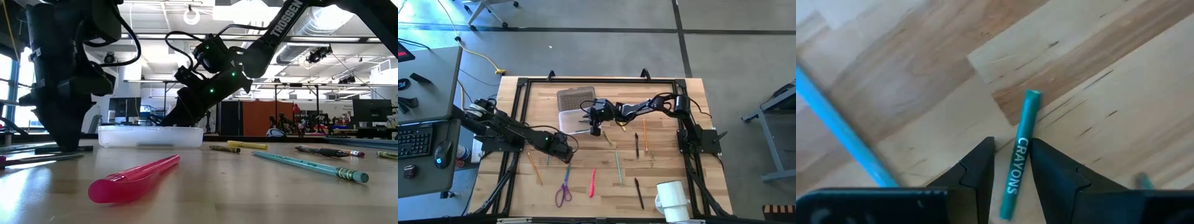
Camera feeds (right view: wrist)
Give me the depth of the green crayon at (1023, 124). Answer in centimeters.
approx. 10.3 cm
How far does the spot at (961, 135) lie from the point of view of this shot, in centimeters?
approx. 10.6 cm
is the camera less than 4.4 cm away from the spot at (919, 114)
no
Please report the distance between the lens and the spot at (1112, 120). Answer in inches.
approx. 4.2 in
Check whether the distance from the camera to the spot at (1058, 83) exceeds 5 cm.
yes
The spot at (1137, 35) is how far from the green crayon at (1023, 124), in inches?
approx. 2.8 in
